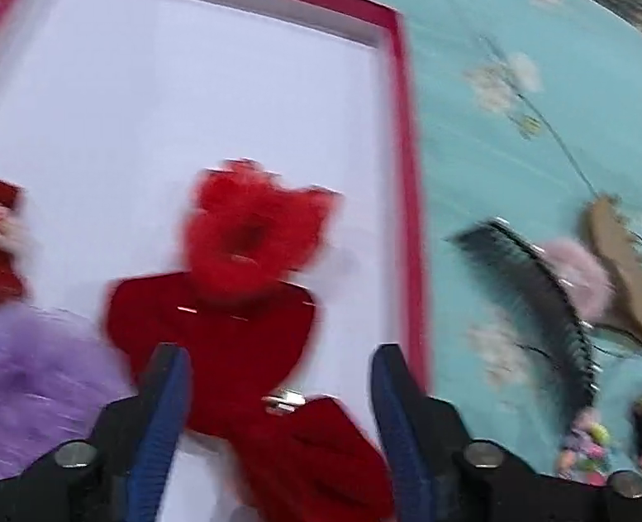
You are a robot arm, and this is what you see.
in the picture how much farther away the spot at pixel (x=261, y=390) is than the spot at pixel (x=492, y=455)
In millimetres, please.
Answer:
94 millimeters
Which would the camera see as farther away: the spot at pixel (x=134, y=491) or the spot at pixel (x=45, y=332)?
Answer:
the spot at pixel (x=45, y=332)
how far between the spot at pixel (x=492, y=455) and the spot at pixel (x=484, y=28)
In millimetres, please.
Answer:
319 millimeters
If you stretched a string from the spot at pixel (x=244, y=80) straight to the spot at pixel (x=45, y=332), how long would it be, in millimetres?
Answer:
156 millimeters
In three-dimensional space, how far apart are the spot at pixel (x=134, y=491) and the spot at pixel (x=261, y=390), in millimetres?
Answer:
101 millimeters
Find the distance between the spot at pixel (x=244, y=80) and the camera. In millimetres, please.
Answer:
241 millimeters
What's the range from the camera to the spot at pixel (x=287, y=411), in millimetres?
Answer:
173 millimeters
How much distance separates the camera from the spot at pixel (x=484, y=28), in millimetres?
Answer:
317 millimeters
